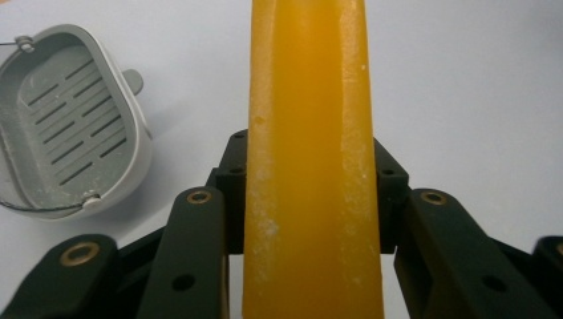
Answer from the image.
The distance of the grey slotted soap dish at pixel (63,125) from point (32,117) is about 1.0 in.
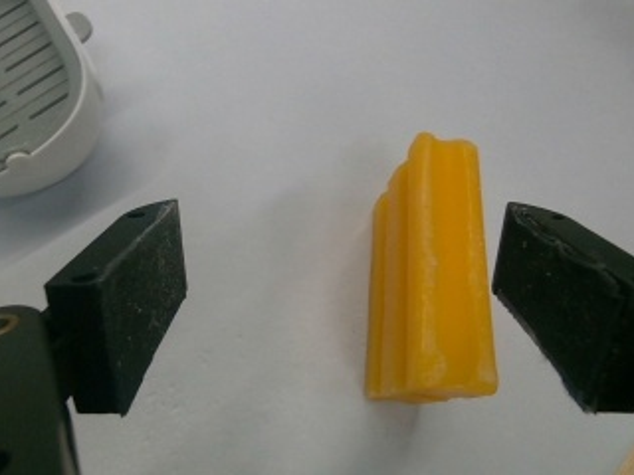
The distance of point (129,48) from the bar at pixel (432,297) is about 9.4 in.
